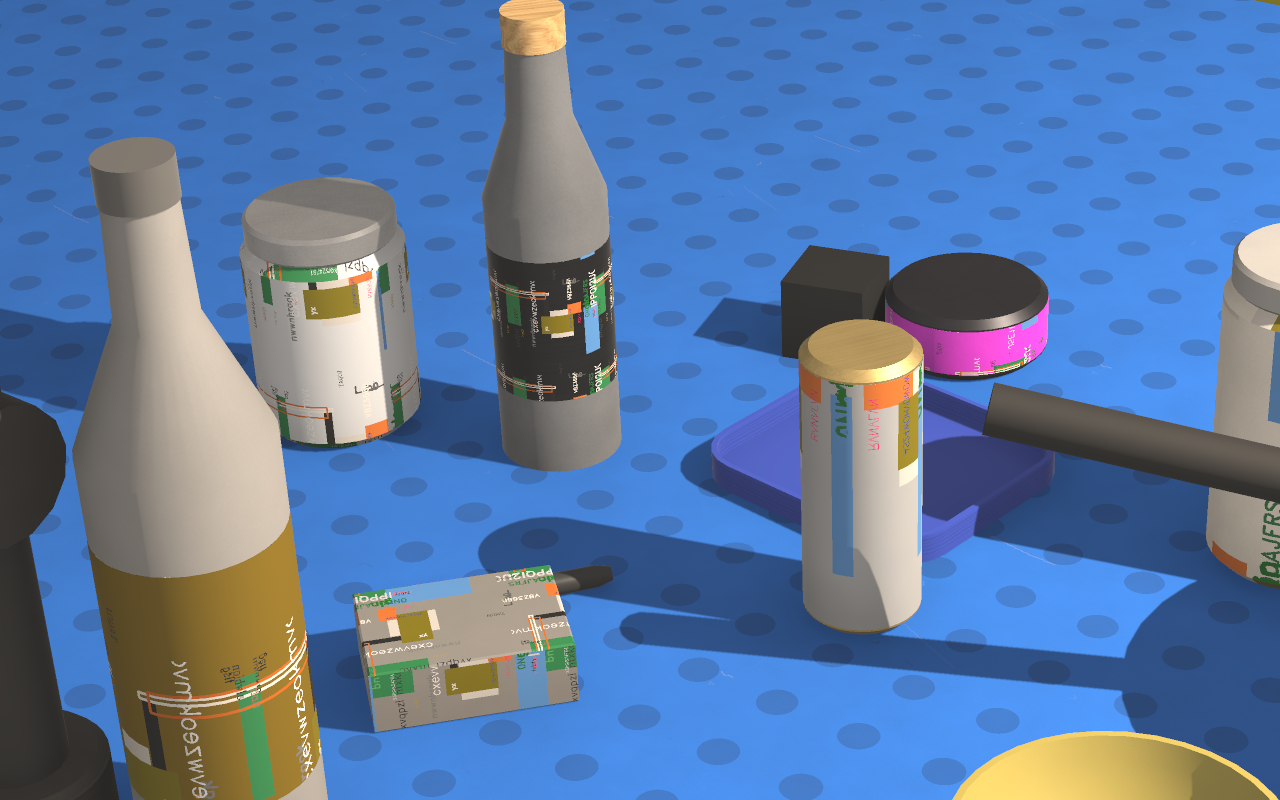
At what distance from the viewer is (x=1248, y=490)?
1051 mm

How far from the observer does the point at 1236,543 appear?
3.879 feet

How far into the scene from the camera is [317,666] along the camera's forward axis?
116.8 centimetres

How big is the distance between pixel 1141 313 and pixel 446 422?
0.379 metres

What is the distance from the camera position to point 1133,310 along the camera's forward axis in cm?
142.1

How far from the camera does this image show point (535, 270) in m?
1.248

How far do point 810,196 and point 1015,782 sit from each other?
0.602m

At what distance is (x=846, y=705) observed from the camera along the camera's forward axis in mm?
1125

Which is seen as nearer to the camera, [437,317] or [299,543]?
[299,543]

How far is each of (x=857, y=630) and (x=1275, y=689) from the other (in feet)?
0.592

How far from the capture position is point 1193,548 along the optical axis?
1218 mm

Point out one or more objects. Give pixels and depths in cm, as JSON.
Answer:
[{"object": "box", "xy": [465, 648], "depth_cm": 112.2}, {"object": "jar", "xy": [330, 311], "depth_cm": 128.8}]

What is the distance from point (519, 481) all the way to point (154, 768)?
1.079ft

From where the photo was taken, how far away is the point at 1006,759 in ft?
3.360

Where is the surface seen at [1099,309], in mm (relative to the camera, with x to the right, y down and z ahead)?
(248, -49, 1424)

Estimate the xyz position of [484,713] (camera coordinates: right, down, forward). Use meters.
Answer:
(-0.066, 0.134, 1.129)

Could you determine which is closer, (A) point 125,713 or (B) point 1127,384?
(A) point 125,713

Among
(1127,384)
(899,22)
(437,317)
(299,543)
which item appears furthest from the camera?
(899,22)
